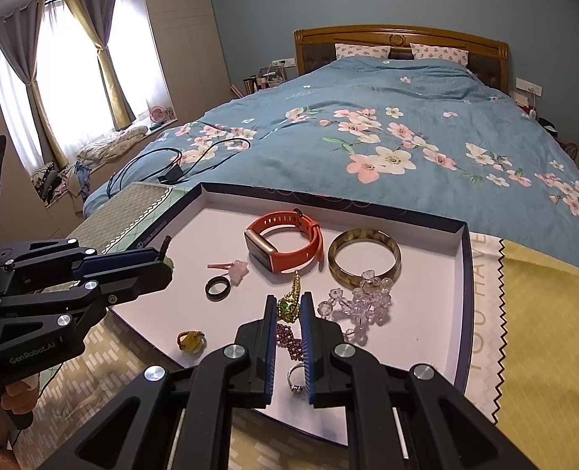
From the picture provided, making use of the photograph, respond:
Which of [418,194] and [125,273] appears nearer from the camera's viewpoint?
[125,273]

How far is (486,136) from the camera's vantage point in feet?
2.009

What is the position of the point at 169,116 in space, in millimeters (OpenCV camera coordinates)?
(-1159, -1159, 2120)

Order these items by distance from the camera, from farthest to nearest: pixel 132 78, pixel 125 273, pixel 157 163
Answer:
1. pixel 132 78
2. pixel 157 163
3. pixel 125 273

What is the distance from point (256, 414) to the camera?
13.1 cm

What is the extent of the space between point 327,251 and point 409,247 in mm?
75

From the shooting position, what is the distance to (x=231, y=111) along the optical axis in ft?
3.560

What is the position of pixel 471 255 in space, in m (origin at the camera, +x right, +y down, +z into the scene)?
(0.136, 0.014, 0.157)

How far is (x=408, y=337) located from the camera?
0.502 feet

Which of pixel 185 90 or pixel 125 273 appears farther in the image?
pixel 185 90

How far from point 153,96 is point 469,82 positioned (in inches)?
105.24

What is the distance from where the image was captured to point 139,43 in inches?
63.98

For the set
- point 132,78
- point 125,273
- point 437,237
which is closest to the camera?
point 125,273

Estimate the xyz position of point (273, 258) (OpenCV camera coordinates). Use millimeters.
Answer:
(-12, 19, 201)

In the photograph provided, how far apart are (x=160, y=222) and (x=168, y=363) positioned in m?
0.157

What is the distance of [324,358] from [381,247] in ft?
0.521

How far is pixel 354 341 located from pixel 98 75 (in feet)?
9.038

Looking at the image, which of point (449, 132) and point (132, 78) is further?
point (132, 78)

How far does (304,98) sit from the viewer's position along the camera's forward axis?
88.7cm

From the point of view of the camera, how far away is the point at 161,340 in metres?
0.177

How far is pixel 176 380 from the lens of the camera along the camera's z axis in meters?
0.069

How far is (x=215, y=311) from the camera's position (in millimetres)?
194

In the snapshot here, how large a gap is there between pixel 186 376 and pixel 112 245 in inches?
11.81
